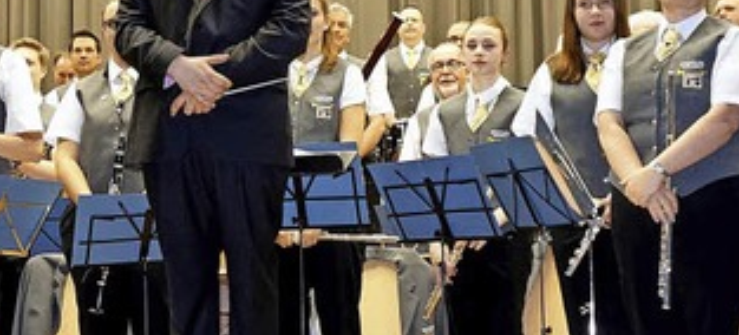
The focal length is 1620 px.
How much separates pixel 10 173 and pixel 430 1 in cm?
592

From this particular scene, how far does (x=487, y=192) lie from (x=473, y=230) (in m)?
0.25

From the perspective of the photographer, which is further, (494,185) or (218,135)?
(494,185)

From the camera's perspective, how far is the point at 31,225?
5.79m

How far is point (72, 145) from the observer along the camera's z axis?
6522mm

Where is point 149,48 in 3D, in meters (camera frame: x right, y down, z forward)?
(-0.55, -0.30, 4.03)

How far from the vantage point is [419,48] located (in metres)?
9.82

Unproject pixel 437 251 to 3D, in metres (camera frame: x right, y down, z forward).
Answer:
(0.29, 0.35, 6.80)

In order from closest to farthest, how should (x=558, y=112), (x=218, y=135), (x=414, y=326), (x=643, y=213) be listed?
(x=218, y=135) < (x=643, y=213) < (x=558, y=112) < (x=414, y=326)

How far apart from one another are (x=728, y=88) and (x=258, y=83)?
4.75ft

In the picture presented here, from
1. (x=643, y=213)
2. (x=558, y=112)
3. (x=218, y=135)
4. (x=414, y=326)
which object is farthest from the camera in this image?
(x=414, y=326)

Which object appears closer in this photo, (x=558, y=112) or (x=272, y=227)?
(x=272, y=227)

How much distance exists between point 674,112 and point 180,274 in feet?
5.39

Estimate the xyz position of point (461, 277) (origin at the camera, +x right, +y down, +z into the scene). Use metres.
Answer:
(0.36, 0.42, 6.28)

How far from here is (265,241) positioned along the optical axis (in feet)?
13.5

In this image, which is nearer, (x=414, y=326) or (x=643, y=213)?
(x=643, y=213)

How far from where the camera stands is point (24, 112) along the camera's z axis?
6110mm

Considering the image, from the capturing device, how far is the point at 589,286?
19.0 feet

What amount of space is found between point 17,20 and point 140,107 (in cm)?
842

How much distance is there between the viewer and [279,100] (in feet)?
13.6

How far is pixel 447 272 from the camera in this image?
6.25 m

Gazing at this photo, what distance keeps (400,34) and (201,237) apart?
6028 millimetres

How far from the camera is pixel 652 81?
16.1 ft
